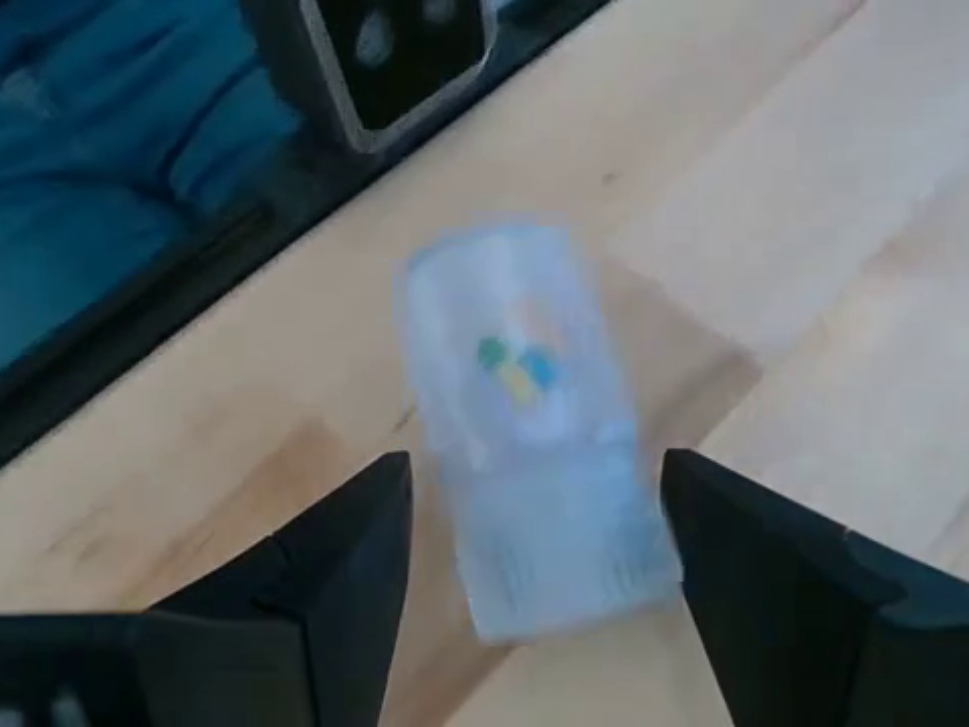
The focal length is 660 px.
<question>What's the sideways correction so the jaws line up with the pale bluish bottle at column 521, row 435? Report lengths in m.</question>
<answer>Left 0.005 m</answer>
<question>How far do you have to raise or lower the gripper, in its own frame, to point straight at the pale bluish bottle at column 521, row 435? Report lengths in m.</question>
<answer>Up 0.010 m</answer>
